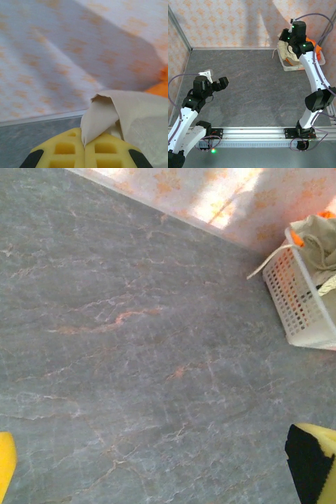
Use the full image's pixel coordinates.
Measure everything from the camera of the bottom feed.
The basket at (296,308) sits 55.9 centimetres from the camera.
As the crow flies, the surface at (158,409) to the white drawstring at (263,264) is 43.0 centimetres.
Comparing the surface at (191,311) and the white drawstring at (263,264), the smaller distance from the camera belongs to the surface at (191,311).
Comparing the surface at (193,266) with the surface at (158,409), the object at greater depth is the surface at (193,266).
